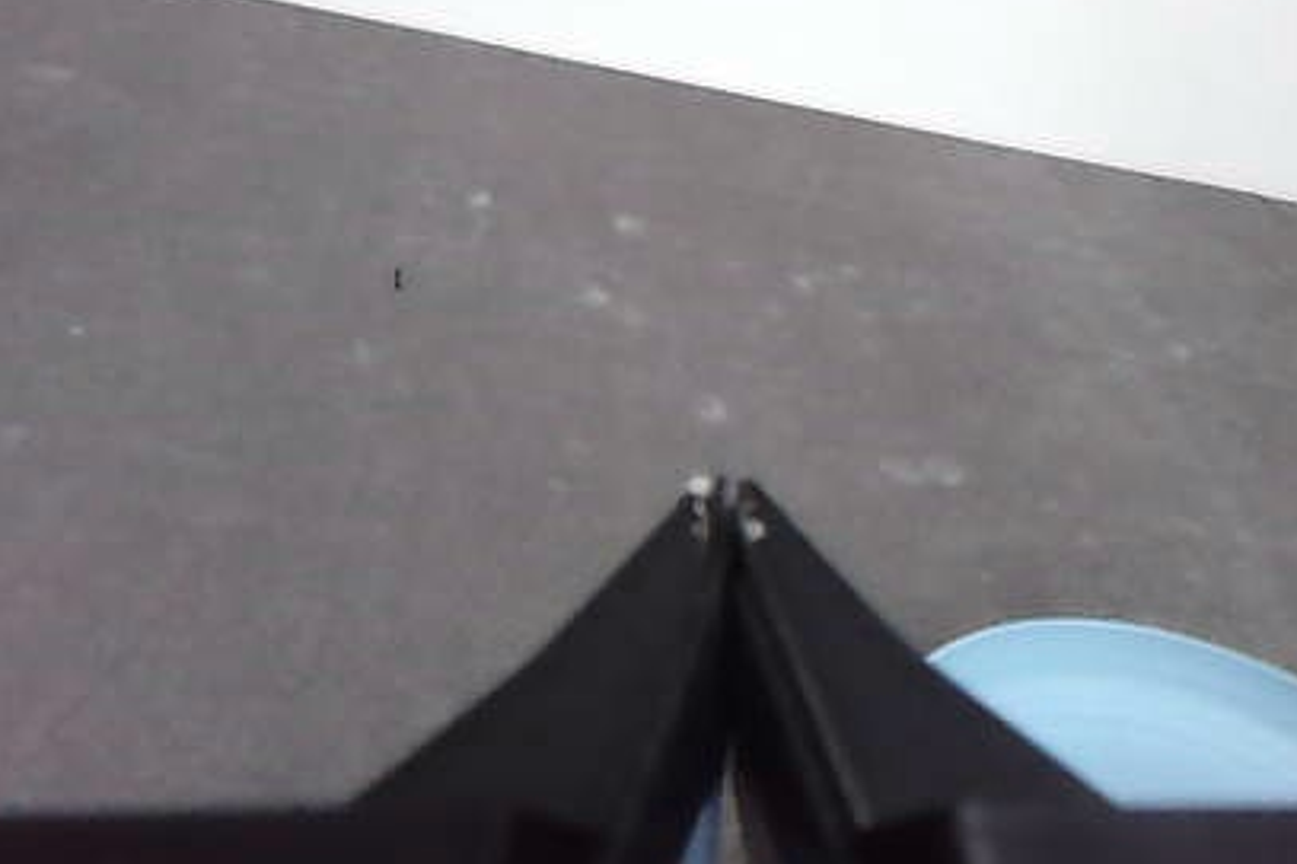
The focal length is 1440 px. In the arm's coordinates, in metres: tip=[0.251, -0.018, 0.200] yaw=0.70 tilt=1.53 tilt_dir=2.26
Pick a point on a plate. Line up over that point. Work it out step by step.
Plate: at (1177, 725)
Spot straight below the gripper: below the picture
Gap right in the picture ≈ 0.179 m
Gap up in the picture ≈ 0.219 m
Picture right, in the arm's axes = (cos(yaw), sin(yaw)) = (cos(0.70), sin(0.70)) = (0.765, 0.644)
Picture up, in the arm's axes = (-sin(yaw), cos(yaw)) = (-0.644, 0.765)
Move = gap right * picture right + gap up * picture up = 0.179 * (0.765, 0.644) + 0.219 * (-0.644, 0.765) = (-0.004, 0.283) m
Goal = tip + move = (0.251, -0.018) + (-0.004, 0.283) = (0.247, 0.265) m
Distance to move = sqrt((-0.004)^2 + 0.283^2) = 0.283 m
Lined up already (within 0.02 m)? 0.283 >= 0.02, so no
